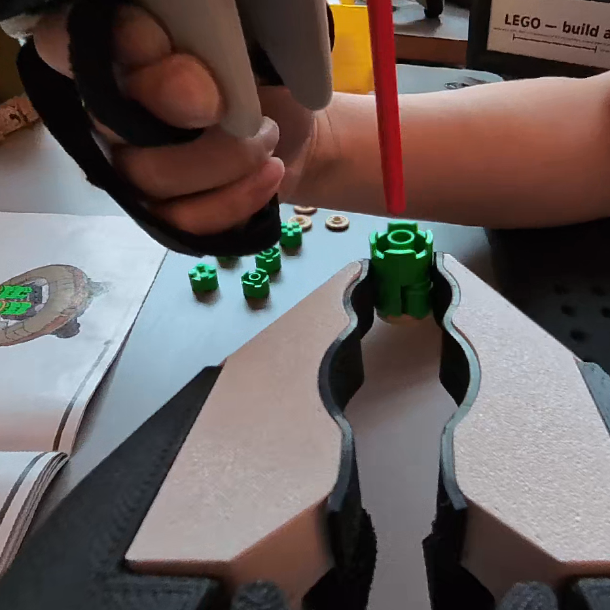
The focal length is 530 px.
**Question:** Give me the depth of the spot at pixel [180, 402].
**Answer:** 93 millimetres

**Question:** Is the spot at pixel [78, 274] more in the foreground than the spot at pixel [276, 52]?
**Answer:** no

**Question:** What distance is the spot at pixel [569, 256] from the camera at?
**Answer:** 313 millimetres

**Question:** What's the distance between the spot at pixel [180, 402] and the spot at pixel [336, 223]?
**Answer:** 304 millimetres

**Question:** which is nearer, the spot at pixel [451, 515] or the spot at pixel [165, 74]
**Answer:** the spot at pixel [451, 515]

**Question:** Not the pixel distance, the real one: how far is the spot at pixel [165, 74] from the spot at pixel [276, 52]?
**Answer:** 35 millimetres

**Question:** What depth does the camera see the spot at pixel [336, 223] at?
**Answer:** 384 millimetres

